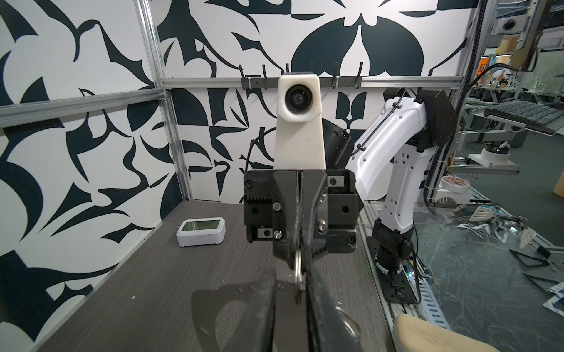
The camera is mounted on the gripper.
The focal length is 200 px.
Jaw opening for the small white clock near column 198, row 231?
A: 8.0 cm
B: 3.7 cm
A
